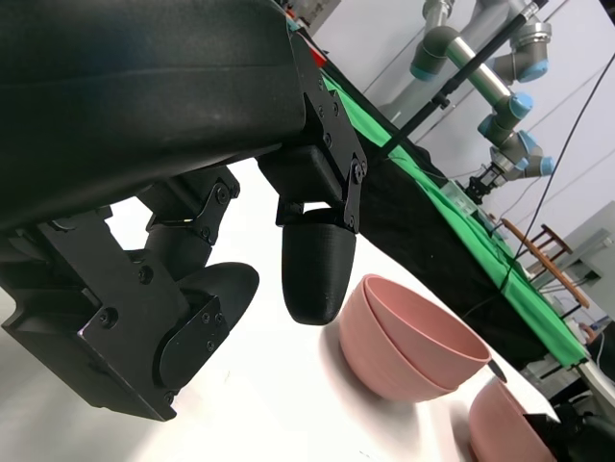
<question>Is the green cloth at (467,231) nearer the camera than pixel (411,91), or is it the reverse?
A) pixel (411,91) B) the green cloth at (467,231)</question>
<answer>B) the green cloth at (467,231)</answer>
<question>Is pixel (296,379) nearer the camera than pixel (482,166), or is it the reverse?
A) pixel (296,379) B) pixel (482,166)</question>
<answer>A) pixel (296,379)</answer>
<question>Is pixel (453,18) nearer the camera than pixel (44,369), or is it the reverse?
A) pixel (453,18) B) pixel (44,369)</question>
<answer>B) pixel (44,369)</answer>
<question>Is pixel (3,299) nearer the camera than pixel (382,46), or is it the reverse?
A) pixel (3,299) B) pixel (382,46)</question>
<answer>A) pixel (3,299)</answer>
<question>Distance between the green cloth at (467,231) and pixel (453,18) please
A) 136.5cm B) 246.6cm</question>
<answer>A) 136.5cm</answer>
<question>How far is pixel (3,299) located from pixel (411,91)?
A) 194.4cm B) 89.0cm</question>
<answer>A) 194.4cm</answer>
